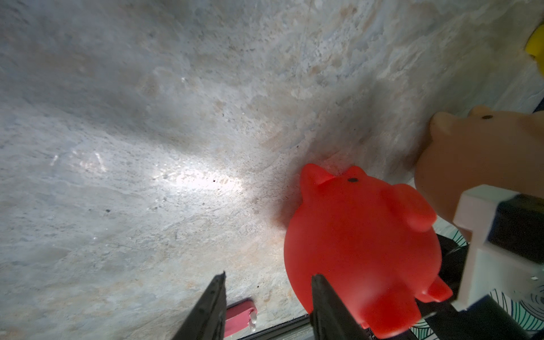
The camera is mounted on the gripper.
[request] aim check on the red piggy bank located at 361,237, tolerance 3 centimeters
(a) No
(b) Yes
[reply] a
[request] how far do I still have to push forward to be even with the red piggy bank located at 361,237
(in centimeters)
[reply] 2.4 centimeters.
